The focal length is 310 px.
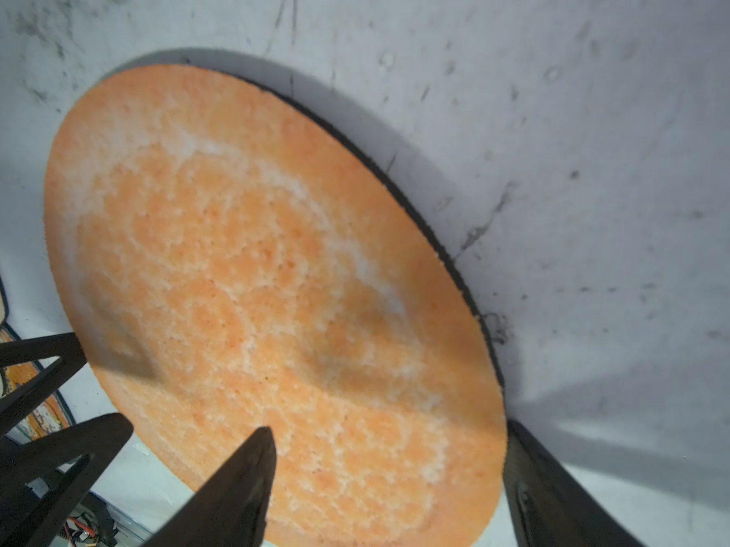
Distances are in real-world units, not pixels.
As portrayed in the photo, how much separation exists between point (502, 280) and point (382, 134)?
0.046 metres

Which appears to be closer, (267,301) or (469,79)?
(469,79)

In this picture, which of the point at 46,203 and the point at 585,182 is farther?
the point at 46,203

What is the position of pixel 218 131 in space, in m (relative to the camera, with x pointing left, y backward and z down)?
(0.039, -0.086, -0.036)

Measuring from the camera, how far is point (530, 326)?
0.255ft

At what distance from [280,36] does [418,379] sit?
9.2cm

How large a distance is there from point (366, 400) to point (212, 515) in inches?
1.88

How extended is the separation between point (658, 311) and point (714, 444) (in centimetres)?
3.7

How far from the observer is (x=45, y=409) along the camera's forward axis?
273 mm

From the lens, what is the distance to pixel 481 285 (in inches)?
3.12

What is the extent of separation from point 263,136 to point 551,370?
0.096 m

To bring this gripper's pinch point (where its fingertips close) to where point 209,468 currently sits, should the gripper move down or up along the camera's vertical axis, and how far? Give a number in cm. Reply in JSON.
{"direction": "down", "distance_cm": 4.7}

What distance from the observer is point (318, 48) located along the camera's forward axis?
0.244 ft

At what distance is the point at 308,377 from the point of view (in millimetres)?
109

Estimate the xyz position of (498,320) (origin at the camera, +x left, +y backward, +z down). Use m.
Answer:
(-0.036, -0.081, 0.012)

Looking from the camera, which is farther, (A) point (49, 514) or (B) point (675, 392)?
(A) point (49, 514)

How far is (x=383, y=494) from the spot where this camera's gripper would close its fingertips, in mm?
39

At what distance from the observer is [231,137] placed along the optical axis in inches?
3.35

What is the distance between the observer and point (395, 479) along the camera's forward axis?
112 mm

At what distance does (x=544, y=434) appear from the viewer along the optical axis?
8.8 centimetres

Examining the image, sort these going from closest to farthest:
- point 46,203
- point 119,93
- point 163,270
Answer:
point 119,93 → point 163,270 → point 46,203

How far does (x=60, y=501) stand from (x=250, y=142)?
6.21 inches

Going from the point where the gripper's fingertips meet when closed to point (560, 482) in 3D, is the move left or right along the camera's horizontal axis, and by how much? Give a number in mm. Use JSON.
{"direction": "right", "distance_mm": 37}

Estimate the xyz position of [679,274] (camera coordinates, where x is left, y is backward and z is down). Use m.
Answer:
(-0.066, -0.060, 0.000)

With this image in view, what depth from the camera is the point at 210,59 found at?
88mm

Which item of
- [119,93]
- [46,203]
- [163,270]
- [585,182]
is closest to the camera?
[585,182]

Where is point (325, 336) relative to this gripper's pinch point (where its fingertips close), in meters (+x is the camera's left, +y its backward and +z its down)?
(0.019, -0.002, -0.031)
